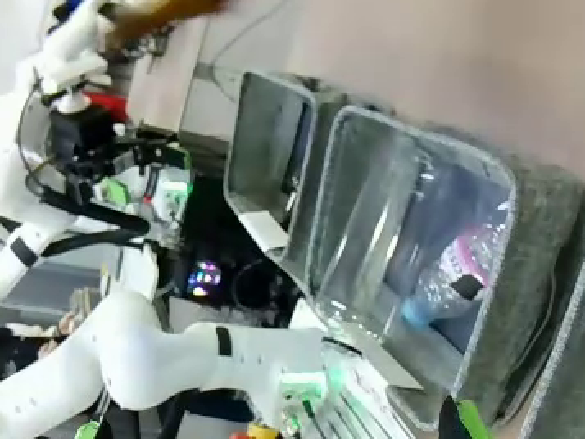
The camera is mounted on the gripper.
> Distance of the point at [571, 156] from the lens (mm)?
473 mm
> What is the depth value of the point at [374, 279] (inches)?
27.0 in
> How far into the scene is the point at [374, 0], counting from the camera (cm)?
82.7 cm
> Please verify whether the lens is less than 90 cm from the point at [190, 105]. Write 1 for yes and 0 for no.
0
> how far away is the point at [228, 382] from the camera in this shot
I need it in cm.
97.9 cm
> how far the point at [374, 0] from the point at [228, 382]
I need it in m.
0.656 m
